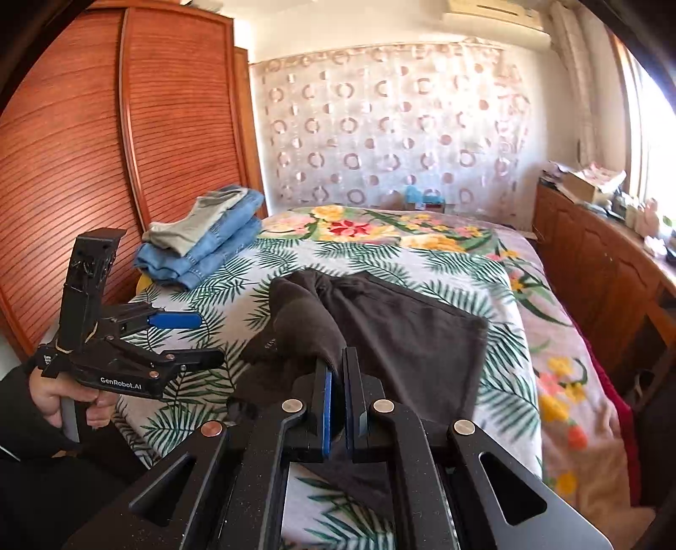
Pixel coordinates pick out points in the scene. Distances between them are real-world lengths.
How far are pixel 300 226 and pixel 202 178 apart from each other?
0.534 meters

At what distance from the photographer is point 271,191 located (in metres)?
2.339

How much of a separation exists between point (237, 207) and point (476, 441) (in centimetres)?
53.6

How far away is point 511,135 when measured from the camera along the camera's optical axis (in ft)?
4.631

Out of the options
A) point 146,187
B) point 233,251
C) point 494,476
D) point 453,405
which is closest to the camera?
point 494,476

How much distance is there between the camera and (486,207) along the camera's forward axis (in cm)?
175.9

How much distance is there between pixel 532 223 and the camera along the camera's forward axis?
1.652 metres

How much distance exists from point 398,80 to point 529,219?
147.4 centimetres

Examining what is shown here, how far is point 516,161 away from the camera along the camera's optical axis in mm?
1501

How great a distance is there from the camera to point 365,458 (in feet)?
0.216

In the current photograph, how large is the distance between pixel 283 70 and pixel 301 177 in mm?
1033

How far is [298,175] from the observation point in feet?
7.156

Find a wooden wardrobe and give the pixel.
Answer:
[85, 169]

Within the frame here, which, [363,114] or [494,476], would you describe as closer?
[494,476]

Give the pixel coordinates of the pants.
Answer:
[406, 334]

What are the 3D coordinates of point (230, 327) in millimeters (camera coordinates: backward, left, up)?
(-296, 127, -43)

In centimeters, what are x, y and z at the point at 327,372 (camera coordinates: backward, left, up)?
(-10.3, 0.4, -3.2)

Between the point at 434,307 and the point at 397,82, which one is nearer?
the point at 434,307

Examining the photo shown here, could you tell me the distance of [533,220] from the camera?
1.639 metres
